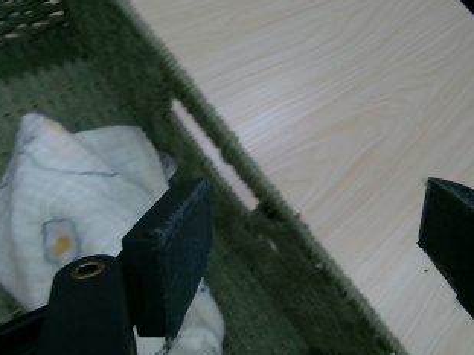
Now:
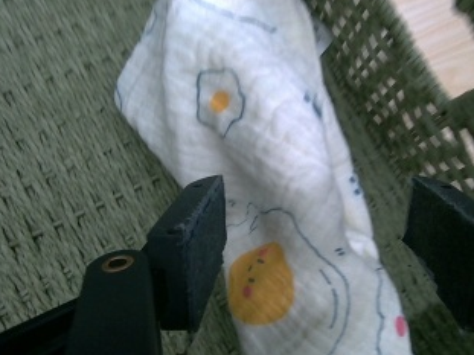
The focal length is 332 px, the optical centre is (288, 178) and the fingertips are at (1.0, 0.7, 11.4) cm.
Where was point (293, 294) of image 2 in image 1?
out of view
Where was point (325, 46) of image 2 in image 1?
[173, 169]
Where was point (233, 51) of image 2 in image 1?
[71, 204]
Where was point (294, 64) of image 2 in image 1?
[130, 202]
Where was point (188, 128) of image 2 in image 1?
[37, 268]
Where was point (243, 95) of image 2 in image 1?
[78, 239]
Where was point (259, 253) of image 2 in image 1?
out of view
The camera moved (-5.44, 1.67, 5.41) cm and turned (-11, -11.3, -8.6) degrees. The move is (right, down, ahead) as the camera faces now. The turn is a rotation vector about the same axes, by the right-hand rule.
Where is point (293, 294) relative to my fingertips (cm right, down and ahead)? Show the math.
Match in image 1: out of view, so can't triangulate
Depth: about 13.2 cm
Right of the camera = (x - centre x) * depth / focal length = (293 - 288) * 13.2 / 332 = 0.2 cm
Down from the camera = (y - centre y) * depth / focal length = (294 - 178) * 13.2 / 332 = 4.6 cm
From the fingertips = (right, down, depth) - fingertips = (0.2, 4.6, 13.2) - (1.0, 0.7, 11.4) = (-0.8, 3.9, 1.8) cm
Between the fingers? no
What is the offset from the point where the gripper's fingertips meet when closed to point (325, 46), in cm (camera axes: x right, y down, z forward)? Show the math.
Match in image 1: (173, 169)
Lens distortion: small
With the camera's turn undone = (173, 169) rotated by (11, 11.3, 8.6) degrees = (248, 94)
Disparity in x = 248 - 325 = -77 px
Pixels from centre = 248 - 288 = -40 px
Depth = (focal length * move right - pixels from centre * move ahead) / disparity = (332 * (-5.44) - (-40) * 5.41) / (-77) = (-1806.08 - (-216.4)) / (-77) = -1589.68 / (-77) = 20.6 cm
Right of the camera = (x - centre x) * depth / focal length = (325 - 288) * 20.6 / 332 = 2.3 cm
Down from the camera = (y - centre y) * depth / focal length = (46 - 178) * 20.6 / 332 = -8.2 cm
From the fingertips = (right, down, depth) - fingertips = (2.3, -8.2, 20.6) - (1.0, 0.7, 11.4) = (1.3, -8.9, 9.2) cm
Between the fingers? no
